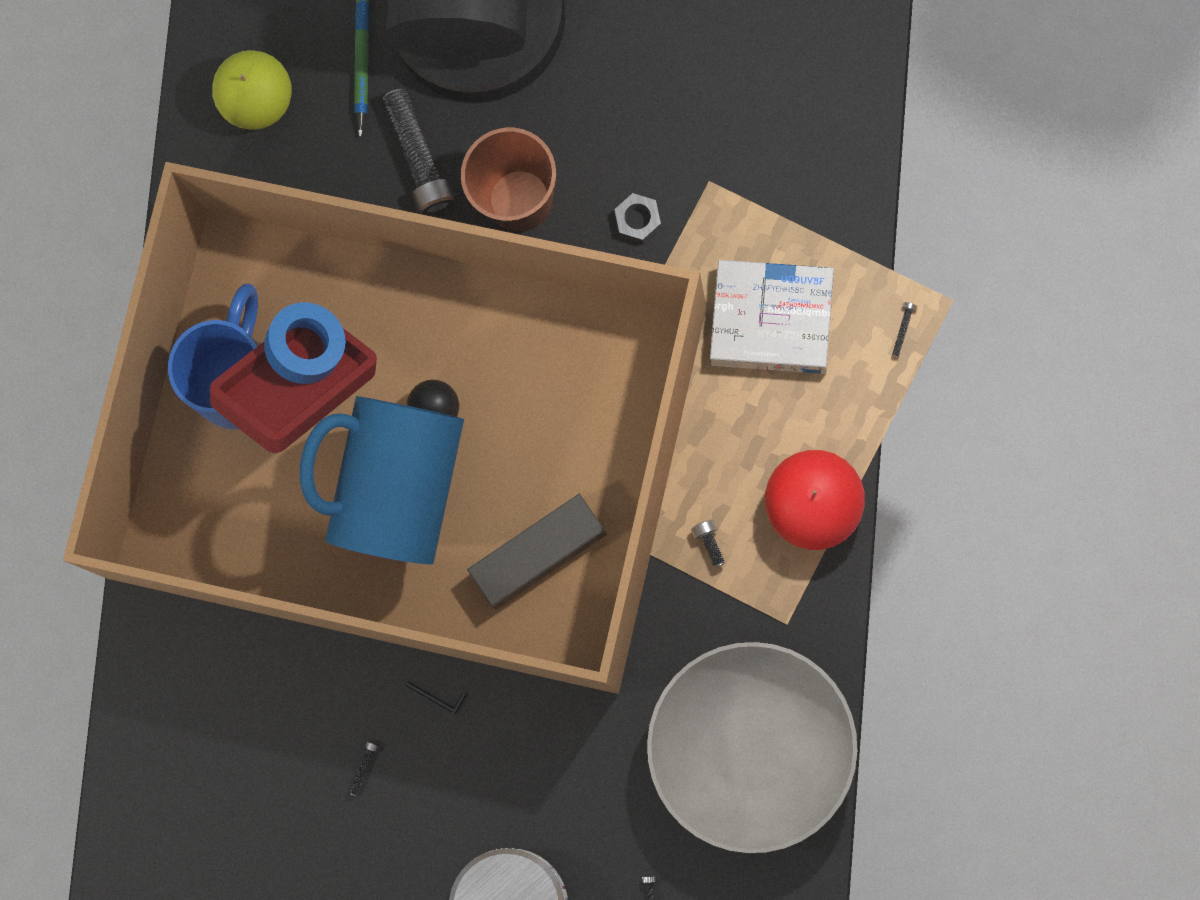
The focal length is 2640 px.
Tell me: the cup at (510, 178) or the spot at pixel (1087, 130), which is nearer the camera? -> cup at (510, 178)
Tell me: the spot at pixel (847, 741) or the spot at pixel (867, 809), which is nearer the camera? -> spot at pixel (847, 741)
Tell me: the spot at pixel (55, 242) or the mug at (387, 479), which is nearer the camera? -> mug at (387, 479)
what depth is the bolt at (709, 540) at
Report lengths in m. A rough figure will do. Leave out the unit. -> 2.0
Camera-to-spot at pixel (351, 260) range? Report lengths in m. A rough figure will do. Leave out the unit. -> 2.0
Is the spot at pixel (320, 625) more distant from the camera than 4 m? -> No.
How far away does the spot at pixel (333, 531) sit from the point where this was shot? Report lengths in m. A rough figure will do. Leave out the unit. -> 1.9
